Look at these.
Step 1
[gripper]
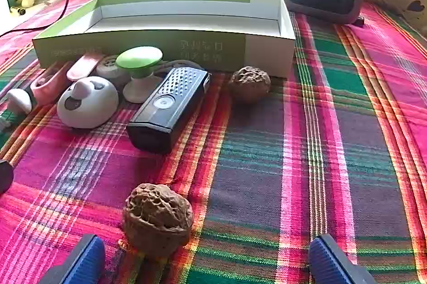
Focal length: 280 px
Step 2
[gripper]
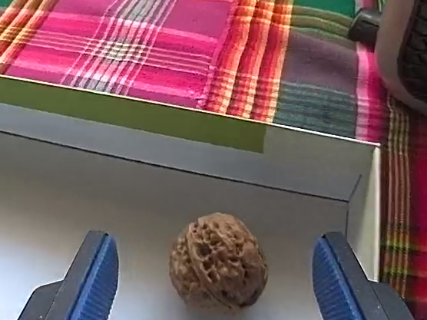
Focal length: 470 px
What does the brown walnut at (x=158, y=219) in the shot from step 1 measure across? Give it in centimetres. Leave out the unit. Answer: 3.0
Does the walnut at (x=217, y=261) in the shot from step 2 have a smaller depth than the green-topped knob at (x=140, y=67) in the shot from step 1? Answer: Yes
